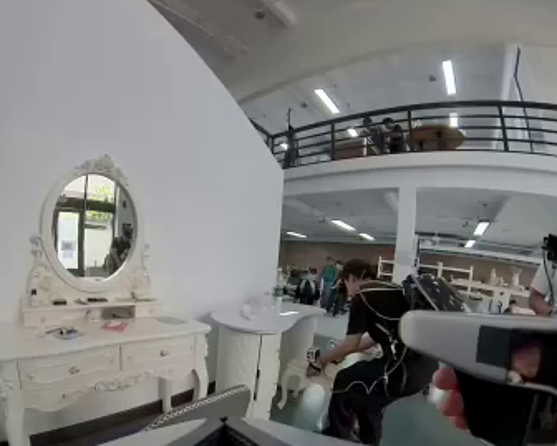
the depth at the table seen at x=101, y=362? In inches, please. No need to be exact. 27 in
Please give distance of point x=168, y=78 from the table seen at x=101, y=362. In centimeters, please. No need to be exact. 169 cm
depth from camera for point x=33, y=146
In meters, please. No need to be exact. 0.83 m
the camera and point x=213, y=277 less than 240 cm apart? Yes
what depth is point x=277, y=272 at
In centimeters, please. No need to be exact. 250 cm
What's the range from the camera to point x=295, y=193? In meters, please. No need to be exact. 4.55 m
